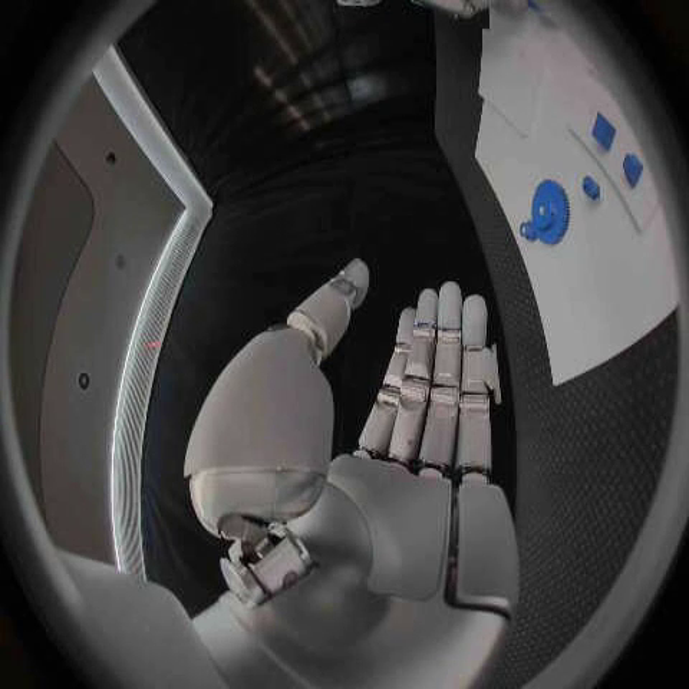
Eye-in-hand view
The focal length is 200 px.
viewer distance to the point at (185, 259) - 101.0 cm
